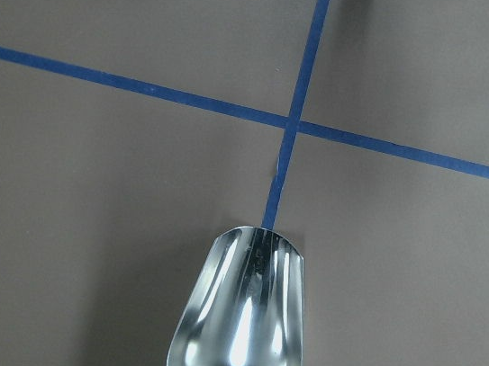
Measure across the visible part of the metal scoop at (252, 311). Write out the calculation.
Actual size ≈ 9.0 cm
Edge pixels: (184, 311), (303, 311)
Size in pixels = 303 − 184 = 119 px
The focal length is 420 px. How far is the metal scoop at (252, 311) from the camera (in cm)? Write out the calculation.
Depth = focal length × actual size / size in pixels = 420 × 9.0 / 119 = 31.8 cm
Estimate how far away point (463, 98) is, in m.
0.347
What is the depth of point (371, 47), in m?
0.346
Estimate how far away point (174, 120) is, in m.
0.339
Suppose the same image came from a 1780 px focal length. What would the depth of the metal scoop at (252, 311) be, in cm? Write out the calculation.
Depth = focal length × actual size / size in pixels = 1780 × 9.0 / 119 = 134.6 cm
